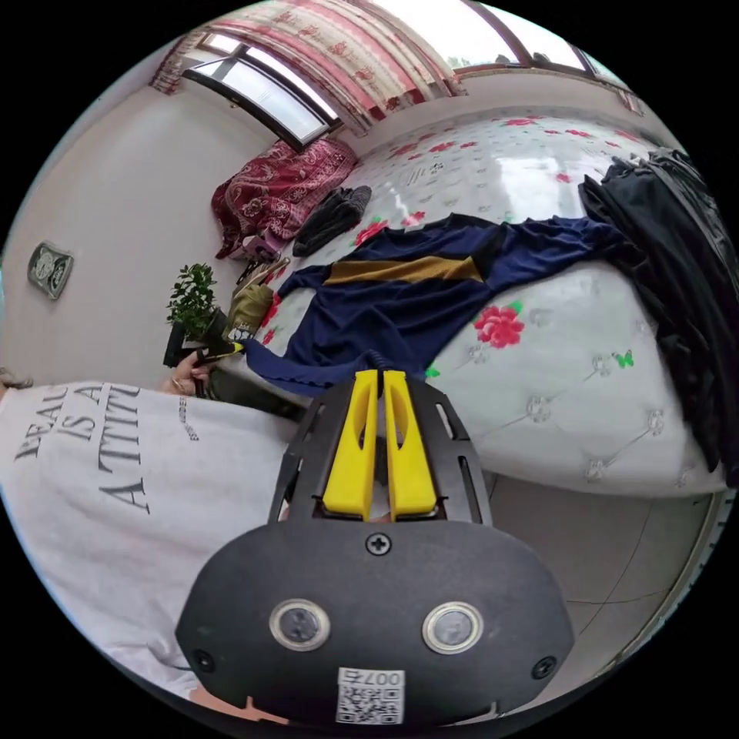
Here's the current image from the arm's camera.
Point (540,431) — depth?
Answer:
Estimated at 271 millimetres.
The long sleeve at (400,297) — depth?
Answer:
Estimated at 532 millimetres.
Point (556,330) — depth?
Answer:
Estimated at 300 millimetres.
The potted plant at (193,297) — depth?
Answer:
Estimated at 1087 millimetres.
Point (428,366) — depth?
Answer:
Estimated at 424 millimetres.
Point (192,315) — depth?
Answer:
Estimated at 1041 millimetres.
